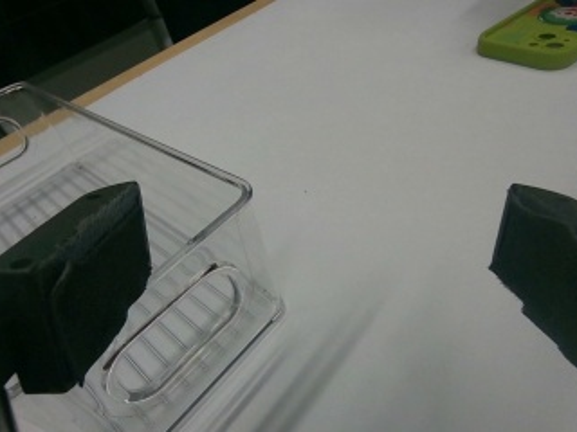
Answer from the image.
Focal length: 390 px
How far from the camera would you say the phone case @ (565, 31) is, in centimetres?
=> Looks like 31.3 cm.
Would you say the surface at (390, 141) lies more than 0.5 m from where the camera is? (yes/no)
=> no
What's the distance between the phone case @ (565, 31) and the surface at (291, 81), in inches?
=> About 9.1 in.
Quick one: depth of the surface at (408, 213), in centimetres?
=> Its depth is about 21.7 cm.
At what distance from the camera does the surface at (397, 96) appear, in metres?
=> Maybe 0.311 m.
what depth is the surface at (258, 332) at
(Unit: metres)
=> Somewhere near 0.181 m.
